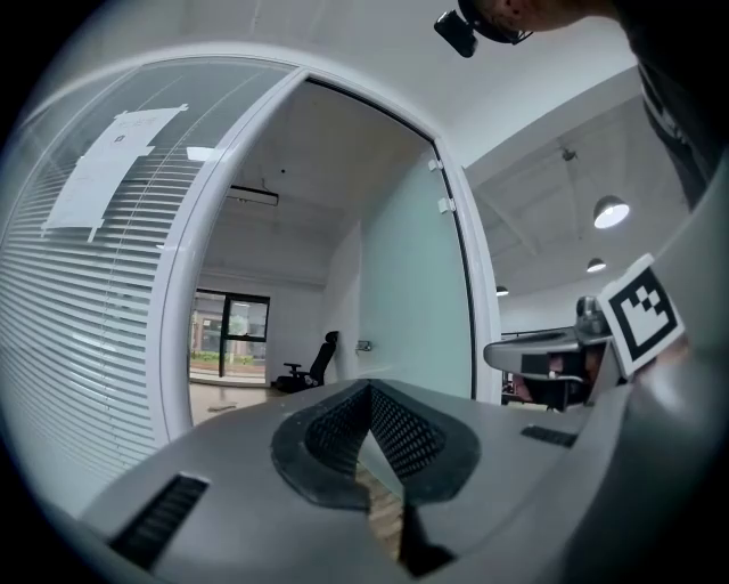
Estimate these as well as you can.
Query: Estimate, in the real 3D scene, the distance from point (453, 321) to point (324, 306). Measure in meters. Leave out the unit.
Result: 3.01
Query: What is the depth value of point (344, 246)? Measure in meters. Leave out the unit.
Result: 2.74
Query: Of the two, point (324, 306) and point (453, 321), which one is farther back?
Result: point (324, 306)
